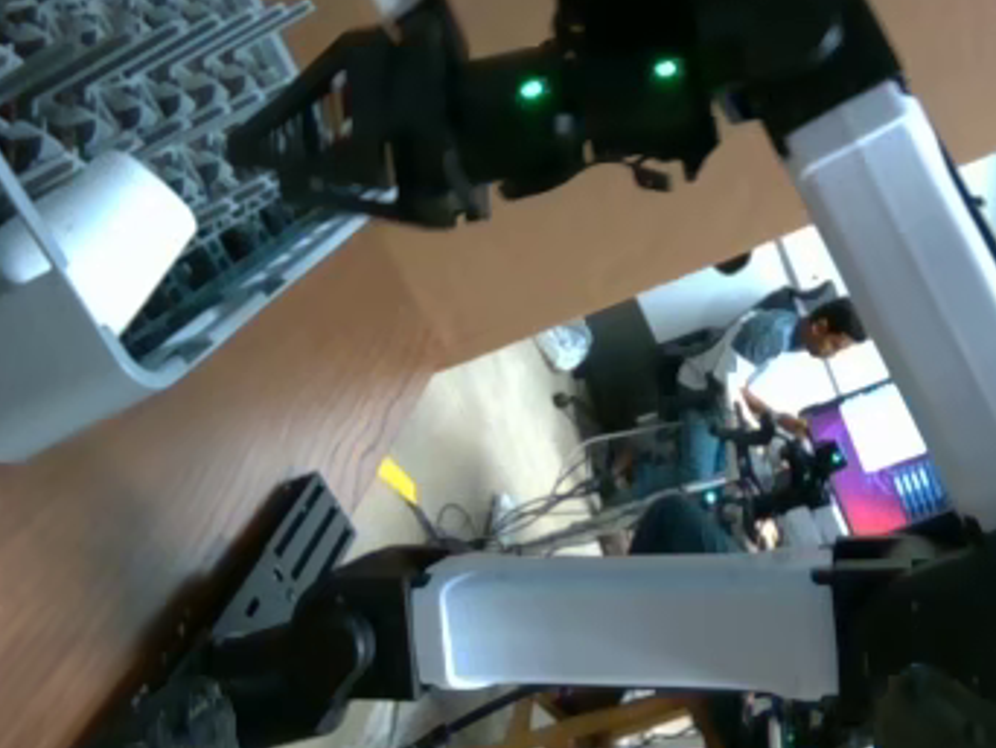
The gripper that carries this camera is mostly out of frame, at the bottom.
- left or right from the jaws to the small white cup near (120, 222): Left
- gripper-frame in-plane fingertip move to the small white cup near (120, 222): 0.204 metres to the left and 0.057 metres down
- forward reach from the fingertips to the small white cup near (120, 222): 0.370 metres
